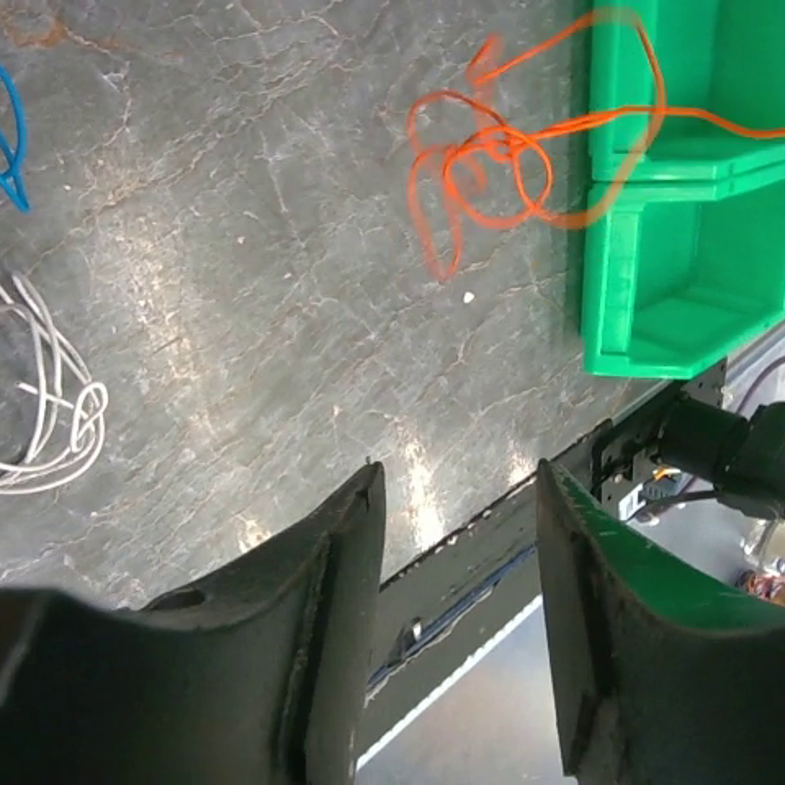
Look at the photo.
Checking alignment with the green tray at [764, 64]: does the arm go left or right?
right
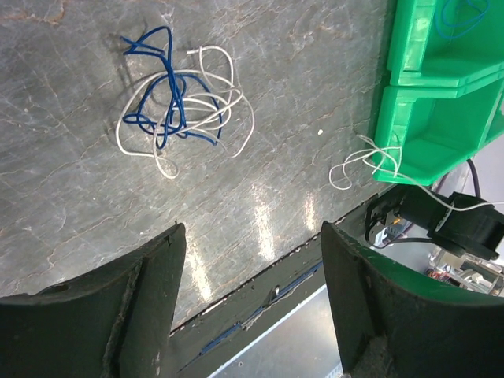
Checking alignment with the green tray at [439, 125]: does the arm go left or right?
right
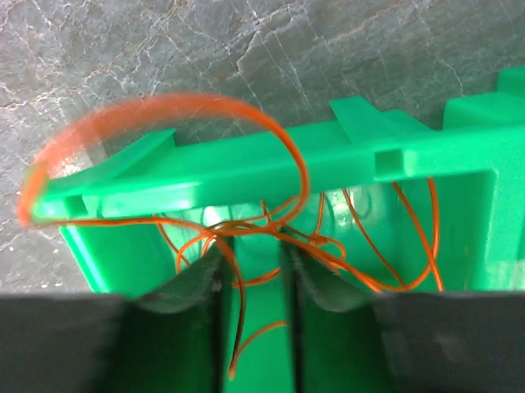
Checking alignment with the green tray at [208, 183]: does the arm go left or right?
left
